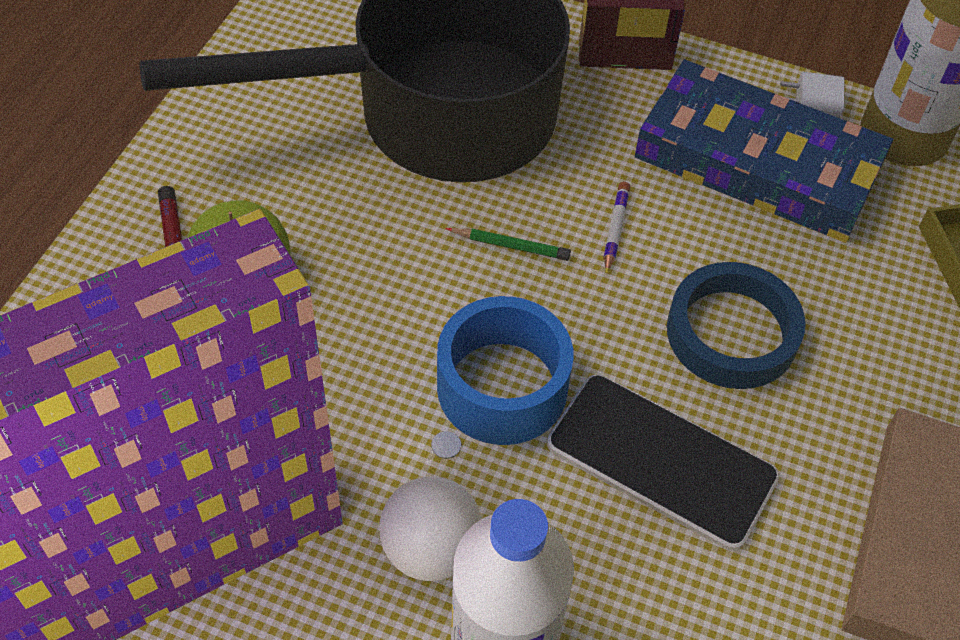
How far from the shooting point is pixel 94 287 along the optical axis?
605mm

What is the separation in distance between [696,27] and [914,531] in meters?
1.85

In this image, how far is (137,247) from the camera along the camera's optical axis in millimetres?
962

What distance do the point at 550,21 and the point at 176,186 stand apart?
1.098 feet

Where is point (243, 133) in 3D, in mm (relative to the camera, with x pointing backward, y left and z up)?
(-1033, 198, 156)

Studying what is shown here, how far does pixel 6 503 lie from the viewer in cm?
61.1

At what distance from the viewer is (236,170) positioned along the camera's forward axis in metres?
1.01

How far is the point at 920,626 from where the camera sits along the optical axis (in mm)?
774

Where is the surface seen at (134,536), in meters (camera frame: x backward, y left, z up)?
(-0.700, 0.196, -0.123)

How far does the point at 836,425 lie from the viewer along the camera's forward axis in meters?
0.89

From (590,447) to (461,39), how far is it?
421 mm

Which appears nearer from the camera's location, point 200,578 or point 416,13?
point 200,578

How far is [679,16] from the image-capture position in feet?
3.41

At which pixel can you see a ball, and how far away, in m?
[427, 526], 0.766 m

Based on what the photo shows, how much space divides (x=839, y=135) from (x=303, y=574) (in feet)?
1.81

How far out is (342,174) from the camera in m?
1.01

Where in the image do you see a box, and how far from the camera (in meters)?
(630,33), 1.057 meters

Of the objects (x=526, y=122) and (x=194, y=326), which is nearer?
(x=194, y=326)

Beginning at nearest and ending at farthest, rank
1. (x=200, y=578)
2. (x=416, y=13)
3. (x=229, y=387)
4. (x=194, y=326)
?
(x=194, y=326)
(x=229, y=387)
(x=200, y=578)
(x=416, y=13)
